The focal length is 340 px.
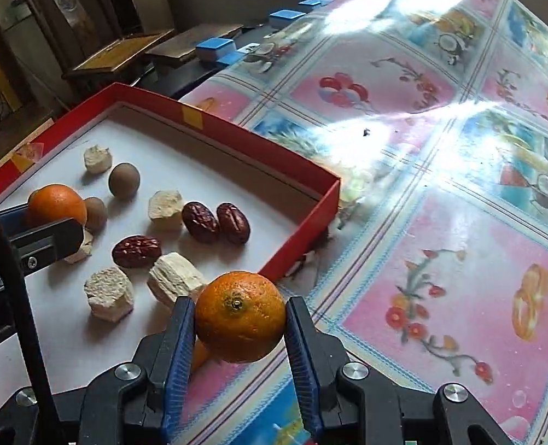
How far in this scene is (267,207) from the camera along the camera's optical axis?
218 mm

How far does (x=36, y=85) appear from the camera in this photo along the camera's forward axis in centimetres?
143.9

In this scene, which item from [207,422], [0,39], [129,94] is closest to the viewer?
[207,422]

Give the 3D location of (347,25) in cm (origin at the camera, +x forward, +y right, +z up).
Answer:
(31.8, 8.6, 21.3)

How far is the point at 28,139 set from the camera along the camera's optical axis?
124.7cm

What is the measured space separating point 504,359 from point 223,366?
15.3 centimetres

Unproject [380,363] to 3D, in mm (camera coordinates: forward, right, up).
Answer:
(153, 55, -70)

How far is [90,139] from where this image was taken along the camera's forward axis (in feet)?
0.945

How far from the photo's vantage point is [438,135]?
25.6 centimetres

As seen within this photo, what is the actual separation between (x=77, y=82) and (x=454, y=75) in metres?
1.546

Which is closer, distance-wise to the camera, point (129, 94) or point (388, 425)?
point (388, 425)

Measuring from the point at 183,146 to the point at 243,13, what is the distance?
1.566 m

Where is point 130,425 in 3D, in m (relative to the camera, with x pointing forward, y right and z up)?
(0.062, -0.031, -0.047)

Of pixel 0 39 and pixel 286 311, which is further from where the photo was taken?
pixel 0 39

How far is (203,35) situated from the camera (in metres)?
1.246

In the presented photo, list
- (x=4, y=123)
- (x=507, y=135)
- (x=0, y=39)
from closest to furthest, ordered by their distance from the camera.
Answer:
(x=507, y=135) < (x=0, y=39) < (x=4, y=123)

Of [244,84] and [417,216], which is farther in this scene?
[244,84]

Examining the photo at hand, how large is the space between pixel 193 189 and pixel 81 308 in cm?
11.1

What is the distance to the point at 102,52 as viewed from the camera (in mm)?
1344

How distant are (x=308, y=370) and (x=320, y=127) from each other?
0.226 meters

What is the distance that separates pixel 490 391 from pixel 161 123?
321 millimetres

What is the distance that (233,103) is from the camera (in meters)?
0.293

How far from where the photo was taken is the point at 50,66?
1413mm
